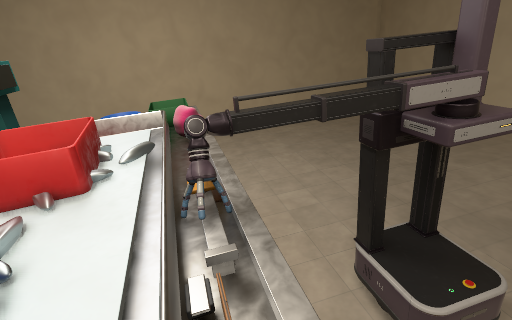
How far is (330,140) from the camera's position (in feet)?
12.906

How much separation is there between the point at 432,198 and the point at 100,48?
4.532m

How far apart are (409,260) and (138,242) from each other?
1.294 meters

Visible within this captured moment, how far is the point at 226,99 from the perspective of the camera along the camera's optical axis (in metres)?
4.978

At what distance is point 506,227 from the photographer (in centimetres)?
198.1

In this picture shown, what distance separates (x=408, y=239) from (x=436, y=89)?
91.2 cm

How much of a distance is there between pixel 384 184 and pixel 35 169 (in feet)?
4.545

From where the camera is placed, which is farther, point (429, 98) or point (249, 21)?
point (249, 21)

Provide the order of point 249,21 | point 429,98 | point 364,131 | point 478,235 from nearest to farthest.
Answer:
point 429,98 < point 364,131 < point 478,235 < point 249,21

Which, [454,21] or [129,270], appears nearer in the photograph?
[129,270]

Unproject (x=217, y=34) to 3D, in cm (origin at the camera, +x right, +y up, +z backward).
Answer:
(-60.5, 197.2, -459.5)

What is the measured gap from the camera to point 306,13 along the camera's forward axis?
4873mm

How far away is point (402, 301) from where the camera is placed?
1288 millimetres

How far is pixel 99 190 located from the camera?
1.009 m

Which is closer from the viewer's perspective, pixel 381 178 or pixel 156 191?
pixel 156 191

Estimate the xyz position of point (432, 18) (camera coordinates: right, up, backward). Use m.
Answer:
(2.582, 2.070, -4.278)

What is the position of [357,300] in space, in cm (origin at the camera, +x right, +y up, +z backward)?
(53.9, -74.6, -155.4)

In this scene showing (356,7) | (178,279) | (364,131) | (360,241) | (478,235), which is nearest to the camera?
(178,279)

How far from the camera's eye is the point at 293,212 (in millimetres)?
2394

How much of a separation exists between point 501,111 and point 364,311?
1095mm

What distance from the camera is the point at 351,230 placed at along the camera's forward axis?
6.911ft

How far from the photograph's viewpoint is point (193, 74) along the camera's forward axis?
469.4 centimetres

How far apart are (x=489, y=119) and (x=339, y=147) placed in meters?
2.609
